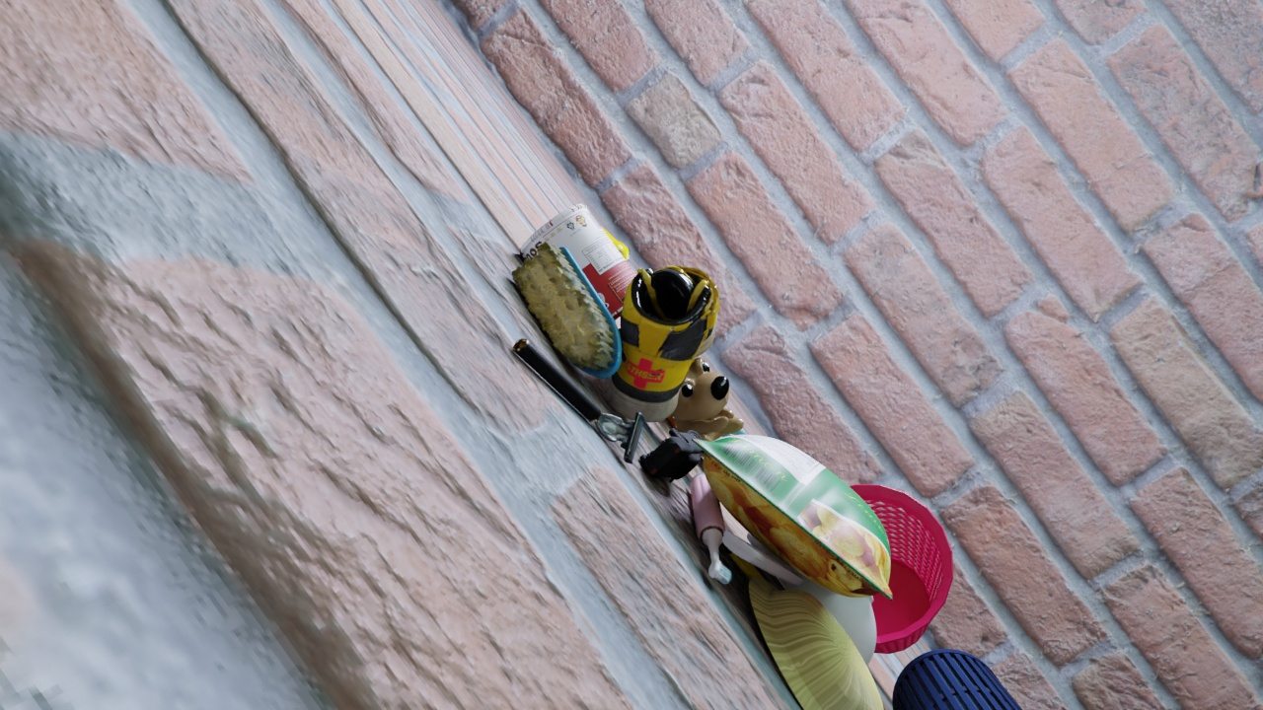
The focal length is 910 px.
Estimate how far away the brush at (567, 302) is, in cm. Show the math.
Edge pixels: (531, 253), (613, 374)
Physical size across the line of sight ≈ 13.2 cm
Apparent size = sqrt((613 - 531)^2 + (374 - 253)^2) = 146 px
Distance = focal length * physical size / apparent size = 910 * 13.2 / 146 = 82.3 cm
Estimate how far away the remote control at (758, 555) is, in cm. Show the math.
Edge pixels: (723, 534), (804, 581)
Physical size across the line of sight ≈ 7.8 cm
Apparent size = sqrt((804 - 723)^2 + (581 - 534)^2) = 94 px
Distance = focal length * physical size / apparent size = 910 * 7.8 / 94 = 75.5 cm
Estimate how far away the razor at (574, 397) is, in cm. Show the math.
Edge pixels: (520, 339), (636, 453)
Physical size across the line of sight ≈ 12.3 cm
Apparent size = sqrt((636 - 520)^2 + (453 - 339)^2) = 163 px
Distance = focal length * physical size / apparent size = 910 * 12.3 / 163 = 68.7 cm
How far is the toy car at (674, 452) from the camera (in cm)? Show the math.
Edge pixels: (649, 477), (698, 435)
Physical size across the line of sight ≈ 5.8 cm
Apparent size = sqrt((698 - 649)^2 + (477 - 435)^2) = 65 px
Distance = focal length * physical size / apparent size = 910 * 5.8 / 65 = 81.2 cm
